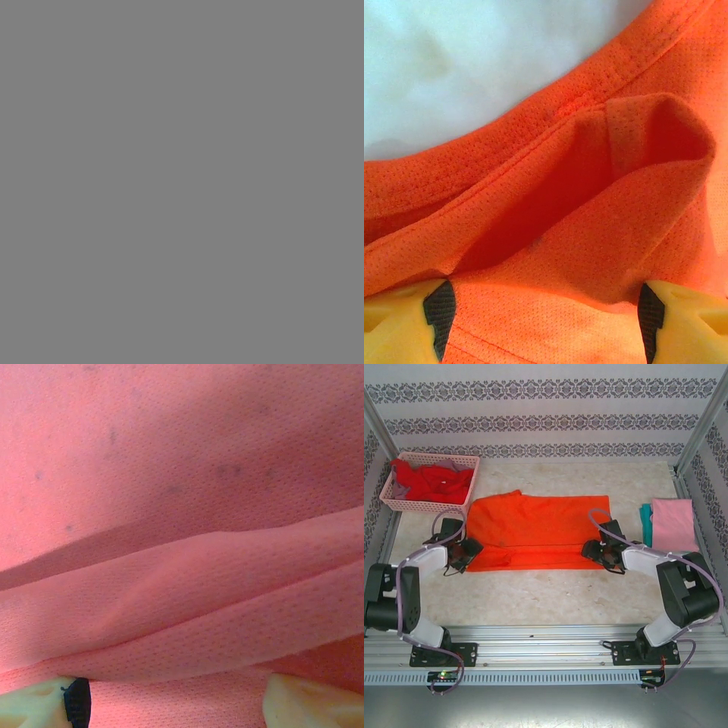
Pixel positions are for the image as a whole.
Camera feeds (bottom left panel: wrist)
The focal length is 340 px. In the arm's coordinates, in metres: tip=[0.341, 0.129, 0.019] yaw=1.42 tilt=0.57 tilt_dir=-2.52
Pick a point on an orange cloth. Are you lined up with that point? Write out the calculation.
Orange cloth: at (160, 610)
Where the gripper would land: (186, 682)
Offset right in the picture: about -0.004 m
Offset up in the picture: about 0.022 m
Picture right, in the arm's axes = (cos(yaw), sin(yaw)) = (cos(1.42), sin(1.42)) = (0.150, 0.989)
Picture up, in the arm's axes = (-sin(yaw), cos(yaw)) = (-0.989, 0.150)
Move = offset right * picture right + offset up * picture up = -0.004 * (0.150, 0.989) + 0.022 * (-0.989, 0.150) = (-0.022, -0.001) m
New position = tip + move = (0.341, 0.129) + (-0.022, -0.001) = (0.319, 0.128) m
Length of the move = sqrt((-0.022)^2 + (-0.001)^2) = 0.022 m
Lined up (within 0.02 m)? 0.022 >= 0.02, so no
